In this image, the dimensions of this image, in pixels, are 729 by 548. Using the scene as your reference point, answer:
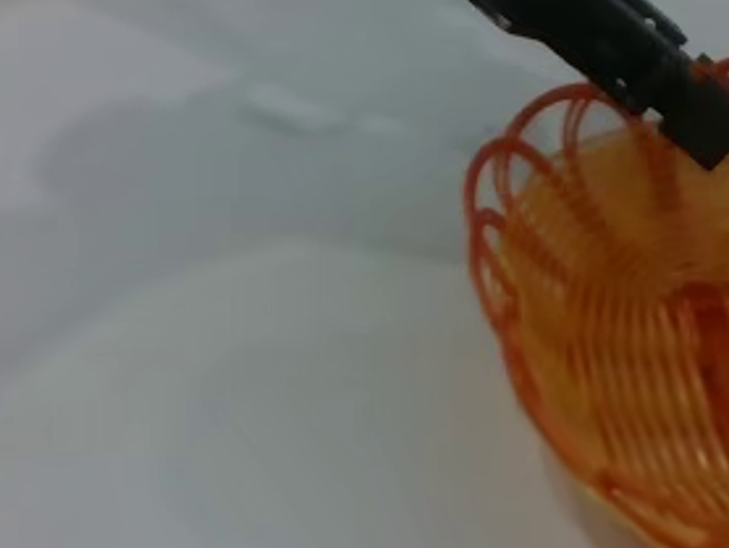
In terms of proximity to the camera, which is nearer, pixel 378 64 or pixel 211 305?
pixel 211 305

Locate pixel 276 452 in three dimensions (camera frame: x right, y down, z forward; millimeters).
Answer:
(-21, 43, 378)

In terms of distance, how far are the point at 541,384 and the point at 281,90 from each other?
0.20m

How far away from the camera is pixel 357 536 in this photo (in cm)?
35.3

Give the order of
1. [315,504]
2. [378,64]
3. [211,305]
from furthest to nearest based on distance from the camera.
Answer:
[378,64]
[211,305]
[315,504]

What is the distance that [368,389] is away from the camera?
39.4 cm

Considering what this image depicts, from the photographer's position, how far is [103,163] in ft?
1.61

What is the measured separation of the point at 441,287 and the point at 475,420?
0.06m

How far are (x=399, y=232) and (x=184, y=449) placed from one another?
0.10m

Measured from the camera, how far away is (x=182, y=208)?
46.8 centimetres

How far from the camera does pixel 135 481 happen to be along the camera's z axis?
0.37 meters

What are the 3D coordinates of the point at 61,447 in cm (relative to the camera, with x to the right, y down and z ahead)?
(-7.4, 4.2, 38.7)

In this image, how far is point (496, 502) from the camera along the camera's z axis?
1.173 ft

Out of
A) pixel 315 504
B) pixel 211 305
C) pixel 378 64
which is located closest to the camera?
pixel 315 504

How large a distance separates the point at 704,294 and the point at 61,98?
235mm

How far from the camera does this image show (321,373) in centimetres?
40.1

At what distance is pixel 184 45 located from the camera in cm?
54.9

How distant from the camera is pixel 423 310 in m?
0.42

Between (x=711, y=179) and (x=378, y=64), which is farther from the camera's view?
(x=378, y=64)

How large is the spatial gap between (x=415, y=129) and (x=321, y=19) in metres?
0.08

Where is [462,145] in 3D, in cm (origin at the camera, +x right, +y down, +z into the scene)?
(3.0, -3.9, 48.2)

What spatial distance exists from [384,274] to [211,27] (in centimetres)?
16.3

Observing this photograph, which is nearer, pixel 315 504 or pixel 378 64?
pixel 315 504
